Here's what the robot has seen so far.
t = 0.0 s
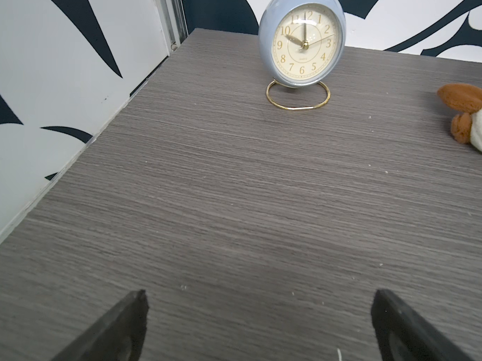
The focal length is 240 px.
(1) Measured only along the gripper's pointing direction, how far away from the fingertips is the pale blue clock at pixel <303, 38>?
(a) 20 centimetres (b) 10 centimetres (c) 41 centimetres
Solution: a
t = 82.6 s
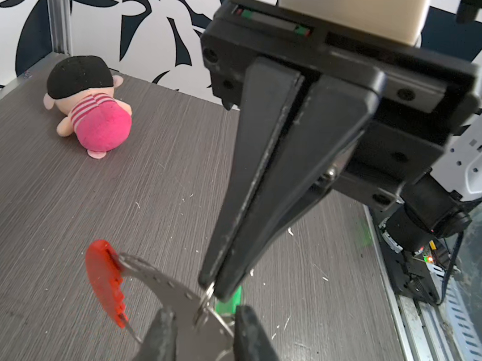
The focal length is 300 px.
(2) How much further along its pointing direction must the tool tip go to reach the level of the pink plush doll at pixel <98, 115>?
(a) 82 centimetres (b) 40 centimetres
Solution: b
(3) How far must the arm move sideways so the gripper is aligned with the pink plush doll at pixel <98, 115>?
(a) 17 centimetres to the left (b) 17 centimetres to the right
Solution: a
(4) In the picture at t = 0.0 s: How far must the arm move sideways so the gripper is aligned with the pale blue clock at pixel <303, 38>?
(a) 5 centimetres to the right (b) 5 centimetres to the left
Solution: a
